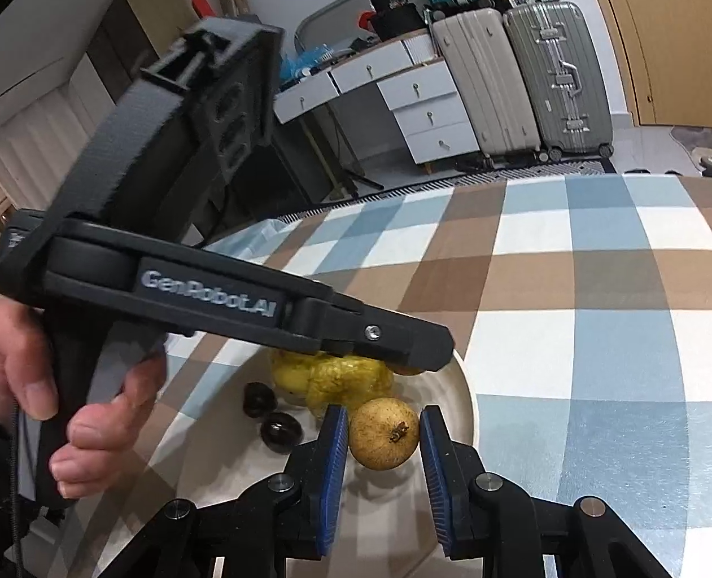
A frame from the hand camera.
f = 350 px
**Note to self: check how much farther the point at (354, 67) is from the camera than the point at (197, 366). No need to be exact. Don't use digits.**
one thousand two hundred twenty-two millimetres

